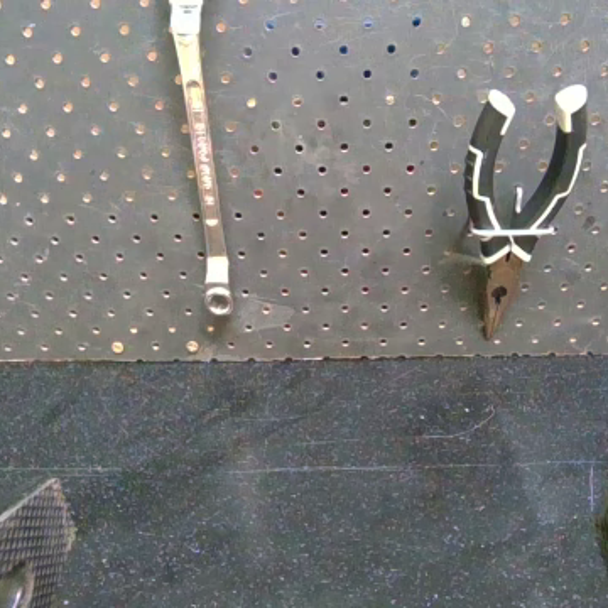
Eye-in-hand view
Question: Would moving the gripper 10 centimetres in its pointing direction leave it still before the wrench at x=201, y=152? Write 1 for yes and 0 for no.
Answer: 1

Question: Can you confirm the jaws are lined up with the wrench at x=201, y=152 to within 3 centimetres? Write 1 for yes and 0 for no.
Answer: 0

